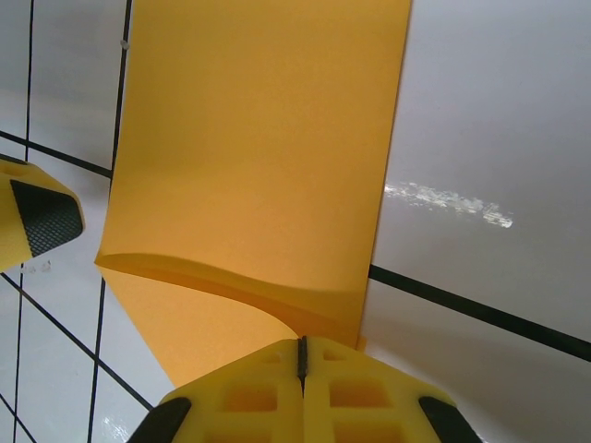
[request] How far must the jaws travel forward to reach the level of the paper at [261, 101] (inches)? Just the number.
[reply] 2.3
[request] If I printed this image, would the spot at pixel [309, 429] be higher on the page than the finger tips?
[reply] no
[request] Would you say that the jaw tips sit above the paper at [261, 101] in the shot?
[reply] no
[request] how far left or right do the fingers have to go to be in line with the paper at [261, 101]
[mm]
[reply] 13 to the left
